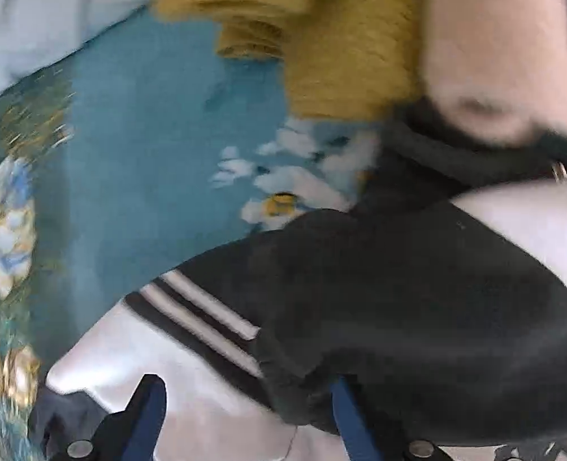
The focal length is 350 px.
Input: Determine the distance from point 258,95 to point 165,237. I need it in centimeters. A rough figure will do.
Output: About 13cm
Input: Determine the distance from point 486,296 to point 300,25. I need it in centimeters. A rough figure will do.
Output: About 16cm
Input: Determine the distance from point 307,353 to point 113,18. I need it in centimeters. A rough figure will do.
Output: About 38cm
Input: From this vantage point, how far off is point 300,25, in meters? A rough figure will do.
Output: About 0.16m
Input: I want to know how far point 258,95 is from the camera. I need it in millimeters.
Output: About 239mm
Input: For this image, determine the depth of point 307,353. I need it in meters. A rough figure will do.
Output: About 0.16m
